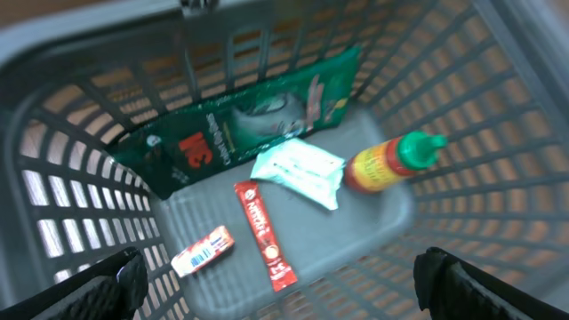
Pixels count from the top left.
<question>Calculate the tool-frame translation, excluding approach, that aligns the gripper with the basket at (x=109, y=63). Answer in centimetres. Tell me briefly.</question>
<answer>Shift 12.0 centimetres left and 4.6 centimetres up.</answer>
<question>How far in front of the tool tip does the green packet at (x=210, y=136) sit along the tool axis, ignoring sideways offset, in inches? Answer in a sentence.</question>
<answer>Moving straight along its axis, the tool tip reaches the level of the green packet at (x=210, y=136) after 9.5 inches.</answer>
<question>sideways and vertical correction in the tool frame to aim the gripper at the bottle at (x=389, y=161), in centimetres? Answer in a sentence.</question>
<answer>It's 11.6 centimetres right and 6.8 centimetres down in the gripper's frame.</answer>
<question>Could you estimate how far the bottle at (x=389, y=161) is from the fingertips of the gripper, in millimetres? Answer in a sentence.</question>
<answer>From the end effector fingertips to the bottle at (x=389, y=161) it is 253 millimetres.</answer>
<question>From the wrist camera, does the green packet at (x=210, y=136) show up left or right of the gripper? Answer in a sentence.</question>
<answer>From the hand's current position, the green packet at (x=210, y=136) is to the left.</answer>
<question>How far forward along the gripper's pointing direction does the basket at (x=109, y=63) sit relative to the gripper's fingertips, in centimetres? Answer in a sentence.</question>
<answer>Counting only the direction the gripper points, the basket at (x=109, y=63) is ahead of the jaw tips by 13.5 centimetres.</answer>
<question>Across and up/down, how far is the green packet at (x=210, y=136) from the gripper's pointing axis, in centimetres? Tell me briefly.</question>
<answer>Move the gripper 8.7 centimetres left and 5.0 centimetres down.</answer>
